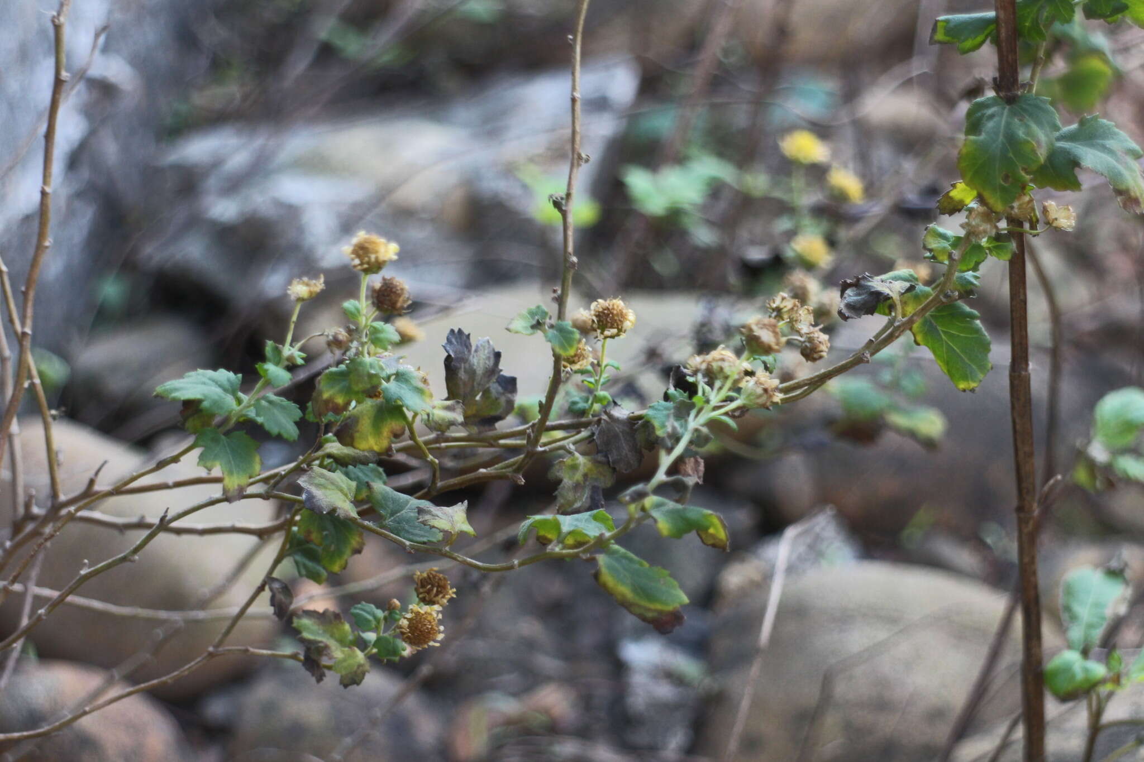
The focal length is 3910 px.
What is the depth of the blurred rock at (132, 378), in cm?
198.5
